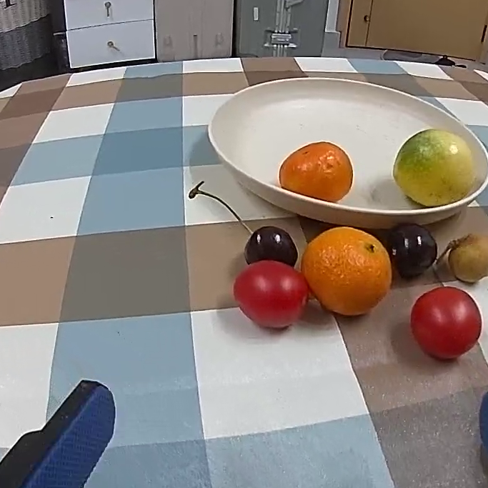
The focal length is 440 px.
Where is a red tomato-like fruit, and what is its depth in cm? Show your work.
Position in the image: (444, 315)
Opposite edges: (416, 341), (475, 302)
Size in the image = sqrt((475 - 416)^2 + (341 - 302)^2) = 71 px
Physical size: about 4.2 cm
Distance = focal length * physical size / size in the image = 440 * 4.2 / 71 = 26.0 cm
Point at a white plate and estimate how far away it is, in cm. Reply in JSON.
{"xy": [266, 121], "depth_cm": 45.1}
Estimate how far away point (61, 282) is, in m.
0.28
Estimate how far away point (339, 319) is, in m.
0.28
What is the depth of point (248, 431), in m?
0.22
